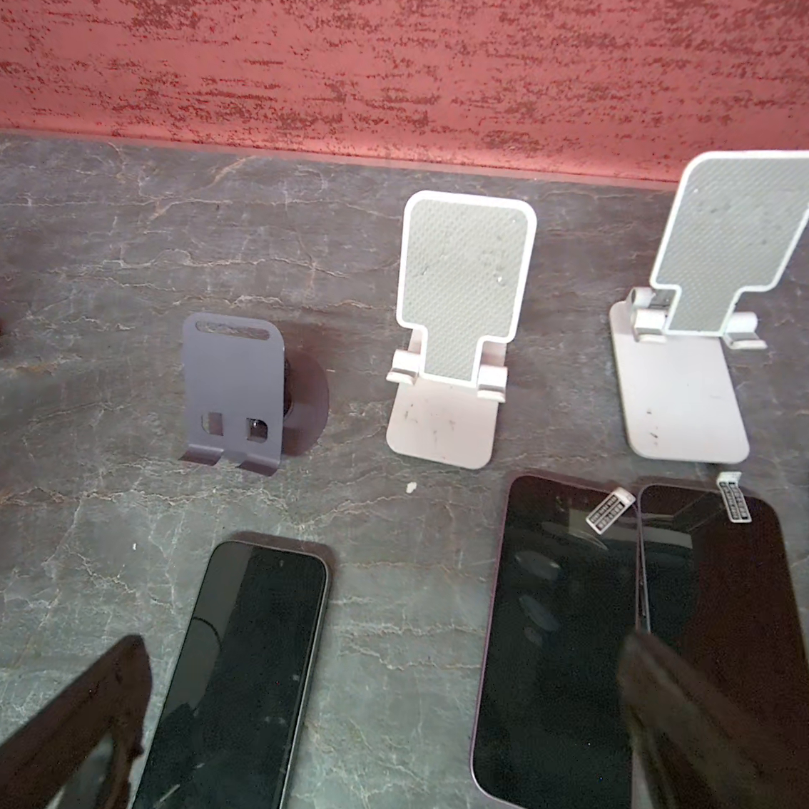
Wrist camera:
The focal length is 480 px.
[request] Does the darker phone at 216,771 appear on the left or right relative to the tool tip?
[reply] left
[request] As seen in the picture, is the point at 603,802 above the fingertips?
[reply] no
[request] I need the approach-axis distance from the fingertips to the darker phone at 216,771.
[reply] approximately 2.6 in
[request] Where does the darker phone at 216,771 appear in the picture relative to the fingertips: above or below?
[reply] below
